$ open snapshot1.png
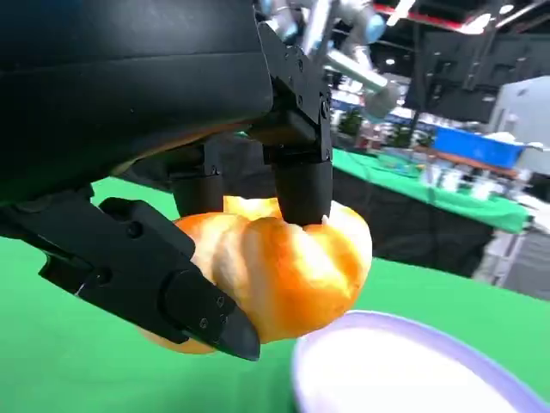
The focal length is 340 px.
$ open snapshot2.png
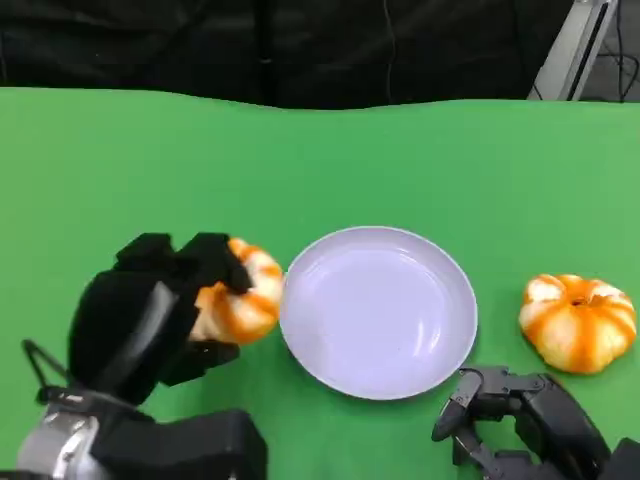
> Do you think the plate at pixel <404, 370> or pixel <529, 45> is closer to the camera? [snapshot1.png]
the plate at pixel <404, 370>
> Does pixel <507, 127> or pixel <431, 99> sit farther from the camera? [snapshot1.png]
pixel <431, 99>
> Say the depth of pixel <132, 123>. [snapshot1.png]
62mm
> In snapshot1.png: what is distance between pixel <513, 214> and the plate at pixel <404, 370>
859mm
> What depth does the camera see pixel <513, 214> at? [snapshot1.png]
936mm
